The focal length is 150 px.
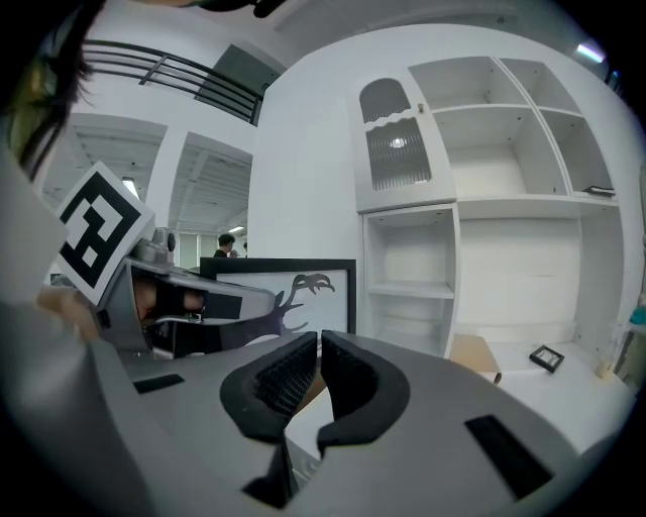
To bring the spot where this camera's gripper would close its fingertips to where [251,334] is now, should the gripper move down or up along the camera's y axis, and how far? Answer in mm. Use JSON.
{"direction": "down", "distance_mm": 35}

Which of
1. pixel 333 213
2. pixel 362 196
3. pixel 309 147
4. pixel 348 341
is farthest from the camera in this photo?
pixel 309 147

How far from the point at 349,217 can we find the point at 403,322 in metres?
0.574

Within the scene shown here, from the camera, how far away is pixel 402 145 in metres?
0.386

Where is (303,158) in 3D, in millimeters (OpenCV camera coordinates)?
(-145, -725, 1011)

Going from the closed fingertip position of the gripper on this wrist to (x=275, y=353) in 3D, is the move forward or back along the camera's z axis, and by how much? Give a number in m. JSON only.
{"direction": "back", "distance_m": 0.034}

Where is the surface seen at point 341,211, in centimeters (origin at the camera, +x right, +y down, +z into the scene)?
(10.3, -24.4, 81.5)

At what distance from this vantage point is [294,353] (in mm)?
78

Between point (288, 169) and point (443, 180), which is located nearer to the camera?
point (443, 180)

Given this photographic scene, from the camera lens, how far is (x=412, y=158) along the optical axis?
373 millimetres

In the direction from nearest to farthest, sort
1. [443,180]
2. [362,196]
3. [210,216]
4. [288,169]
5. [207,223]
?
[443,180] < [362,196] < [288,169] < [210,216] < [207,223]

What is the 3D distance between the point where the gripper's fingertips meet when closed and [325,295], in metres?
0.103

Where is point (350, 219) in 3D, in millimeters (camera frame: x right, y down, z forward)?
(146, -191, 782)

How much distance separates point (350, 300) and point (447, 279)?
46.2cm

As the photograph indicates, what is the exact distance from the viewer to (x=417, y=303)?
56.9 cm

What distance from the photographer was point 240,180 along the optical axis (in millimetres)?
2251

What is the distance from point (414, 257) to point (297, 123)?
1.405 m

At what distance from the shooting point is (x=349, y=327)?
23.3cm

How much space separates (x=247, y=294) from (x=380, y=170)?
50.6 centimetres

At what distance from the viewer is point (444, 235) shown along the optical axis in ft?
1.677

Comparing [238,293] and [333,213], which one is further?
[333,213]

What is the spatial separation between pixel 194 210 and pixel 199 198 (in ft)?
2.745

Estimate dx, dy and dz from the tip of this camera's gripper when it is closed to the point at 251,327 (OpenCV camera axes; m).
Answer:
(-0.071, 0.026, 0.043)

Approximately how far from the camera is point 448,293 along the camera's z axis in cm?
33.8

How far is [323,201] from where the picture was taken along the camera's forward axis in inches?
35.21

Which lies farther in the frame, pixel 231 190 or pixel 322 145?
pixel 231 190

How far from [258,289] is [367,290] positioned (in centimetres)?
40.7
